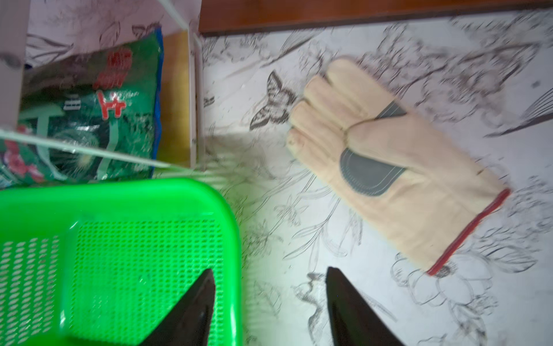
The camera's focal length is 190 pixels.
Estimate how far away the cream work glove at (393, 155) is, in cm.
21.8
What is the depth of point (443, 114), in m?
0.242
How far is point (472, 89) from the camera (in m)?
0.239
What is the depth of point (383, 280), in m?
0.236
